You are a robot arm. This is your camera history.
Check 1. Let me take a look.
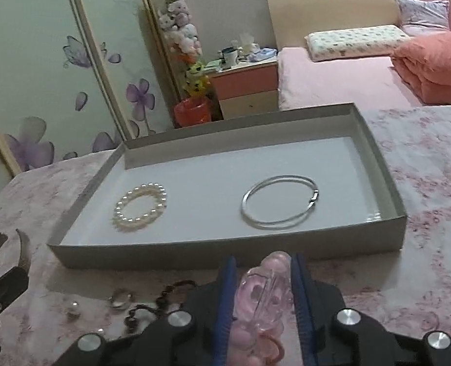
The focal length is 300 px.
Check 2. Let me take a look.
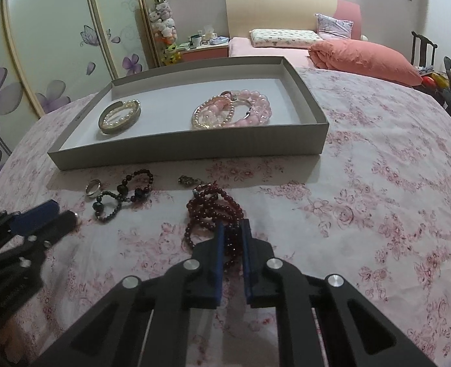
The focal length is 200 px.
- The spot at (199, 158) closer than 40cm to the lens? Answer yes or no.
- yes
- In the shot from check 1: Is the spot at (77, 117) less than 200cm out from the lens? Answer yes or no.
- yes
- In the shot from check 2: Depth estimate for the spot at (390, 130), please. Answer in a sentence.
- Relative to the camera, the spot at (390, 130) sits at a depth of 18cm.
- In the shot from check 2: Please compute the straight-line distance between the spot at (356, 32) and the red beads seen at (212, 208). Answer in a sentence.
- The red beads seen at (212, 208) lies at a distance from the spot at (356, 32) of about 246cm.
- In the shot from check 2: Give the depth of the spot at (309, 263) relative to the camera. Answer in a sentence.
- Along the camera's viewing axis, the spot at (309, 263) is 11cm out.
